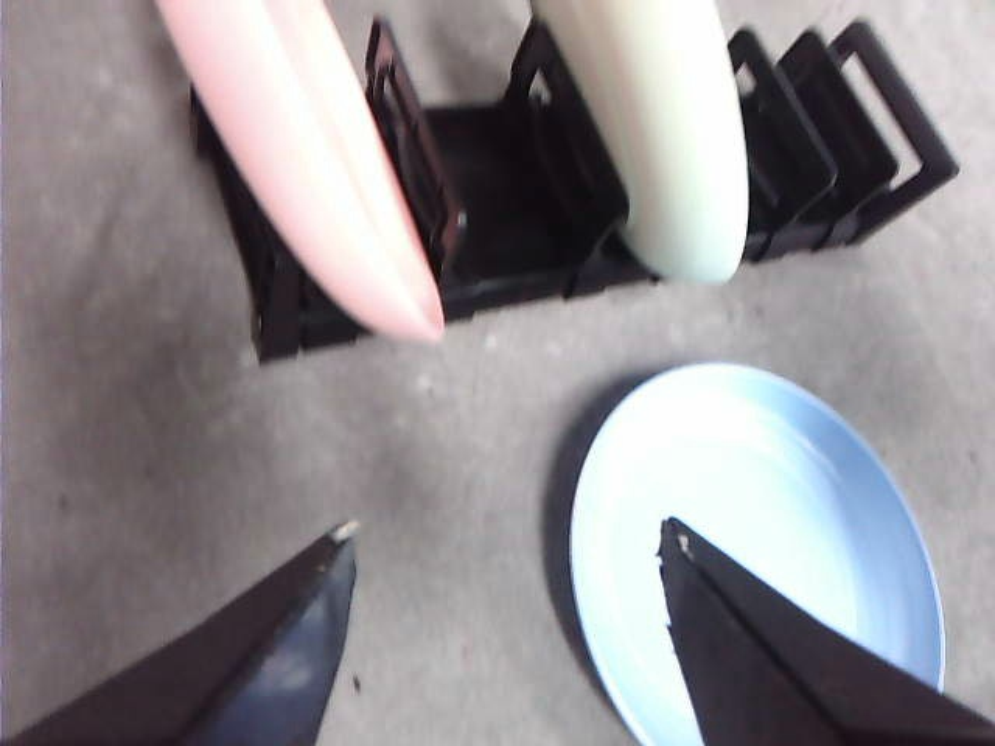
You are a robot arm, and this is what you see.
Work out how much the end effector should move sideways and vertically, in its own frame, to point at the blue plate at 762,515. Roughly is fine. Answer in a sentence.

It's 13 cm to the right and 13 cm down.

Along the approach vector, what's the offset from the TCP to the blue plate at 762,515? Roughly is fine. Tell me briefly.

Looks like 22 cm.

